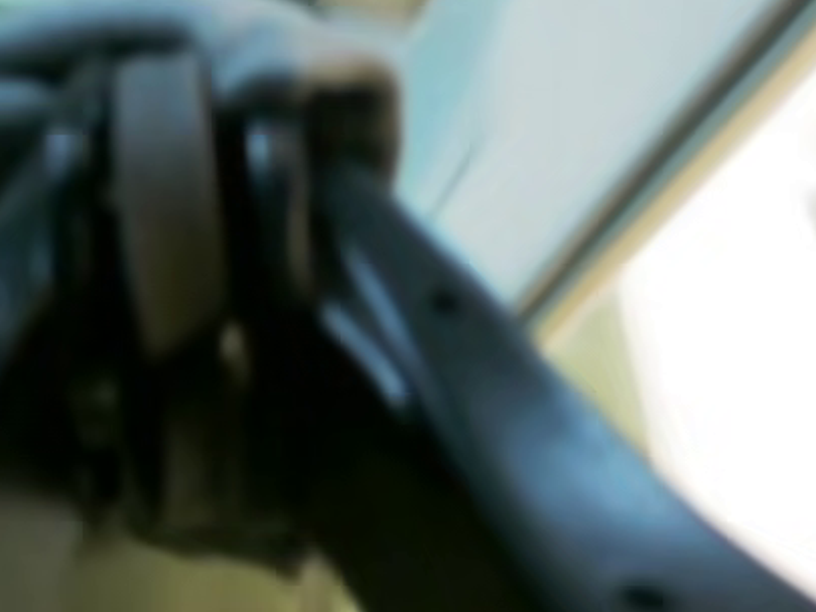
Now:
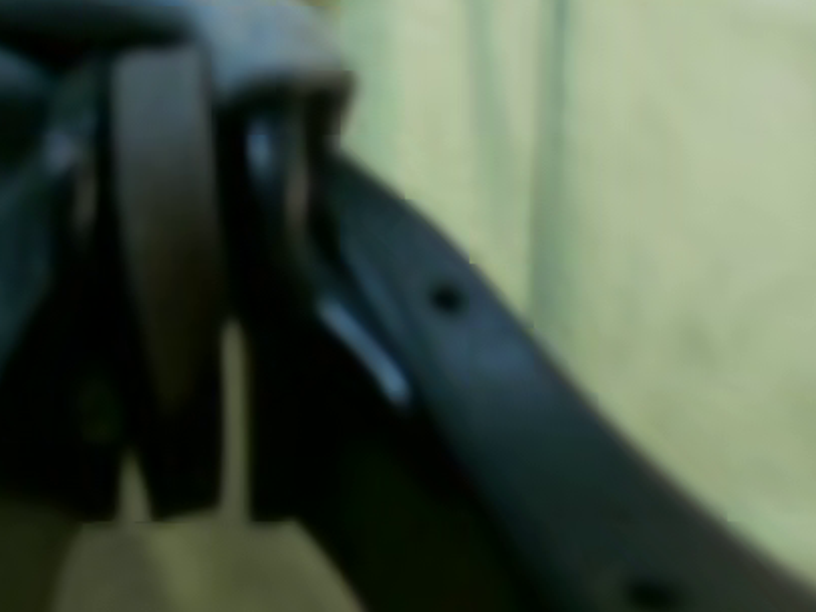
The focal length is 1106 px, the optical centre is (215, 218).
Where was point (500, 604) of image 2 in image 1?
on the gripper
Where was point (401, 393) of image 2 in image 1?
on the gripper
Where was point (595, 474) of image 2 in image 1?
on the gripper
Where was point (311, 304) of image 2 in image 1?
on the gripper
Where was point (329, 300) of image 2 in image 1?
on the gripper
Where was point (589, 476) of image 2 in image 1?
on the gripper
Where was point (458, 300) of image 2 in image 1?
on the gripper
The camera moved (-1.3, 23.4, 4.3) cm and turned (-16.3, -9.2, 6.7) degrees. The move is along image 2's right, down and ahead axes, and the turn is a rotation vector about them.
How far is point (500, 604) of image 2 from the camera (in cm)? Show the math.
Match in image 1: it moves with the camera, so can't triangulate
Depth ~ 6.4 cm
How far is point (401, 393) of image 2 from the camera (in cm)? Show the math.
Match in image 1: it moves with the camera, so can't triangulate
Depth ~ 7.5 cm
